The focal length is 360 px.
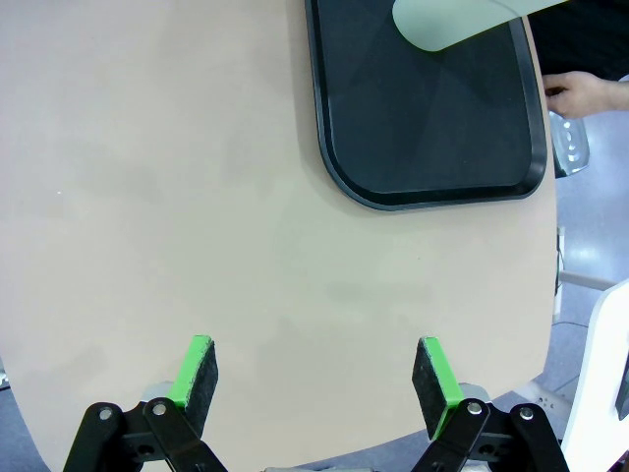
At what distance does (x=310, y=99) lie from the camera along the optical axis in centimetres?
27.5

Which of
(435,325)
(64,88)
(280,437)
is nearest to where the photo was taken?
(64,88)

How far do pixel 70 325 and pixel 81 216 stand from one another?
92 millimetres

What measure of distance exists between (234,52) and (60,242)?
0.683 feet

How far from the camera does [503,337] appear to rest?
1.185 feet

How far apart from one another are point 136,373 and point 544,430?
29.0 cm

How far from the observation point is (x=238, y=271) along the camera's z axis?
275 millimetres

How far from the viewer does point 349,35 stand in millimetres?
274

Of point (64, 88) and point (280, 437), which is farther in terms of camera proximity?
point (280, 437)

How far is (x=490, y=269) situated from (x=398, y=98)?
0.649 ft

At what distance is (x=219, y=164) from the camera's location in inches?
10.33

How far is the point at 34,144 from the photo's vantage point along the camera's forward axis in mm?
218

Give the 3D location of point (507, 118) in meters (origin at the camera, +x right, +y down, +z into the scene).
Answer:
(0.206, -0.135, 0.327)

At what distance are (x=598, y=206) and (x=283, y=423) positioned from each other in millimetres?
2139

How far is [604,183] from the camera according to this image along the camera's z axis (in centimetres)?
159.8

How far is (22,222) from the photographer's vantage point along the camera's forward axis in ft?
0.726

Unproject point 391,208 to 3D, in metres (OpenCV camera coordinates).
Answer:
(0.063, -0.029, 0.290)

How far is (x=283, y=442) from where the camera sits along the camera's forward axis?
303mm

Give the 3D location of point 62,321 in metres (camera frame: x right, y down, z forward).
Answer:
(-0.211, 0.064, 0.238)

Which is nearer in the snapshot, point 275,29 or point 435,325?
point 275,29

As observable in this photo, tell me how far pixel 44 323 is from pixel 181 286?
0.132 metres

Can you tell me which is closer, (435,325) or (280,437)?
(280,437)

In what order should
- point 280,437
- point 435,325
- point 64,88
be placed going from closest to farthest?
point 64,88 → point 280,437 → point 435,325
